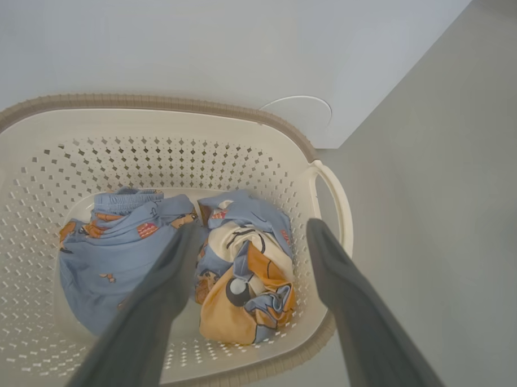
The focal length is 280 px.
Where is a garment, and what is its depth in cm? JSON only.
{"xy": [112, 247], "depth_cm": 25.2}
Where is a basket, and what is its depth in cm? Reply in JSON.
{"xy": [69, 146], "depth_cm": 26.6}
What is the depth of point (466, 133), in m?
0.58
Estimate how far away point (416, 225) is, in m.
0.44
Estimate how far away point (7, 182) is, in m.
0.23
